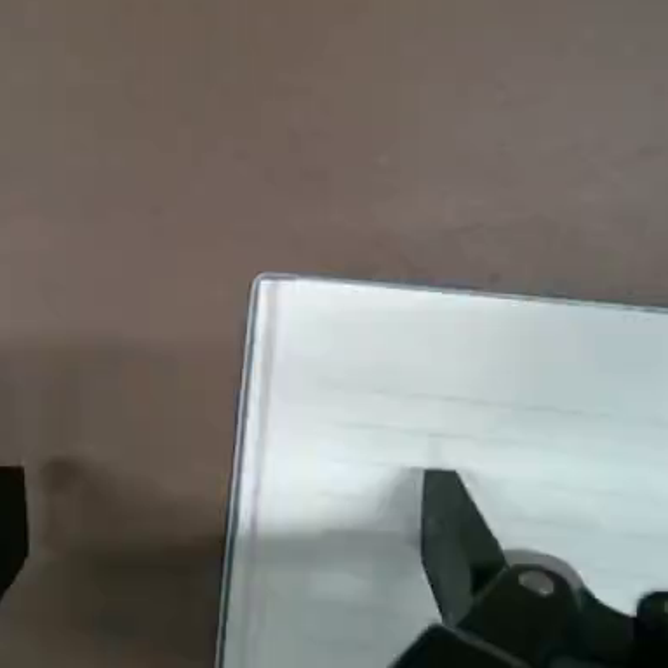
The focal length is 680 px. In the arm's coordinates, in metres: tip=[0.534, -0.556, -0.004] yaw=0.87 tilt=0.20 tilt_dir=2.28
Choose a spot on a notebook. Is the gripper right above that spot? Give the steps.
Notebook: pixel (630, 442)
Where the gripper would land: (228, 478)
Gap right in the picture ≈ 0.088 m
Gap up in the picture ≈ 0.010 m
Picture right, in the arm's axes = (cos(yaw), sin(yaw)) = (cos(0.87), sin(0.87)) = (0.645, 0.764)
Picture up, in the arm's axes = (-sin(yaw), cos(yaw)) = (-0.764, 0.645)
Move = gap right · picture right + gap up · picture up = 0.088 · (0.645, 0.764) + 0.010 · (-0.764, 0.645) = (0.049, 0.074) m
Target = tip + move = (0.534, -0.556) + (0.049, 0.074) = (0.583, -0.482) m
Length of the move = √(0.049² + 0.074²) = 0.089 m
Lined up (within 0.02 m)? 0.089 ≥ 0.02, so no
